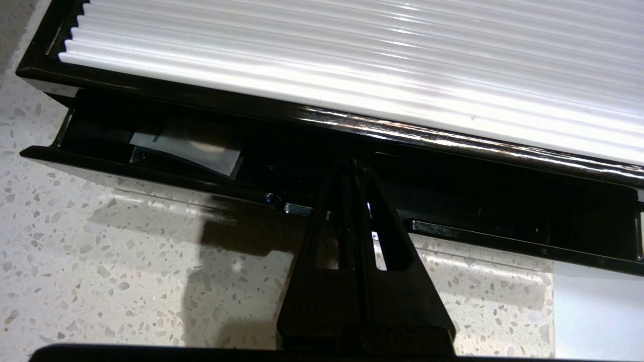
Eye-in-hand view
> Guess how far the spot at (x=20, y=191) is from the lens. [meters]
0.158m
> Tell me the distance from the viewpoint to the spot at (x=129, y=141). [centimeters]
13.9cm
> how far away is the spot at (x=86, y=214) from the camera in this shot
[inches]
6.2in
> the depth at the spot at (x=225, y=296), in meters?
0.148m
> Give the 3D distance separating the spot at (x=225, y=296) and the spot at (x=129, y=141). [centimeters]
8.0cm
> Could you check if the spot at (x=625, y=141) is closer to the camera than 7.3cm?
no
